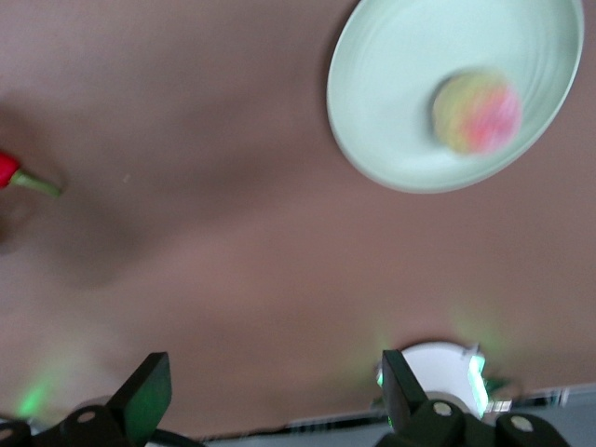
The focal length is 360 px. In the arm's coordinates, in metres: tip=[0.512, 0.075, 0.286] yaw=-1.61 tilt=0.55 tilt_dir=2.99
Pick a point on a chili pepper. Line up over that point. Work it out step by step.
Chili pepper: at (11, 172)
Going straight down, the gripper lands at: (304, 119)
Offset right in the picture ≈ -0.334 m
Offset up in the picture ≈ -0.057 m
Picture right, in the arm's axes = (cos(yaw), sin(yaw)) = (cos(-1.61), sin(-1.61)) = (-0.039, -0.999)
Picture up, in the arm's axes = (-sin(yaw), cos(yaw)) = (0.999, -0.039)
Move = offset right × picture right + offset up × picture up = -0.334 × (-0.039, -0.999) + (-0.057) × (0.999, -0.039) = (-0.044, 0.336) m
Goal = tip + move = (0.512, 0.075) + (-0.044, 0.336) = (0.468, 0.411) m
Length of the move = √((-0.044)² + 0.336²) = 0.339 m
Lined up before moving (within 0.02 m)? 0.339 ≥ 0.02, so no
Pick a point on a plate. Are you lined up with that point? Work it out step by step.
Plate: at (400, 47)
Going straight down, the gripper lands at: (304, 119)
Offset right in the picture ≈ 0.090 m
Offset up in the picture ≈ 0.073 m
Picture right, in the arm's axes = (cos(yaw), sin(yaw)) = (cos(-1.61), sin(-1.61)) = (-0.039, -0.999)
Picture up, in the arm's axes = (-sin(yaw), cos(yaw)) = (0.999, -0.039)
Move = offset right × picture right + offset up × picture up = 0.090 × (-0.039, -0.999) + 0.073 × (0.999, -0.039) = (0.069, -0.093) m
Goal = tip + move = (0.512, 0.075) + (0.069, -0.093) = (0.581, -0.018) m
Length of the move = √(0.069² + (-0.093)²) = 0.116 m
Lined up (within 0.02 m)? 0.116 ≥ 0.02, so no
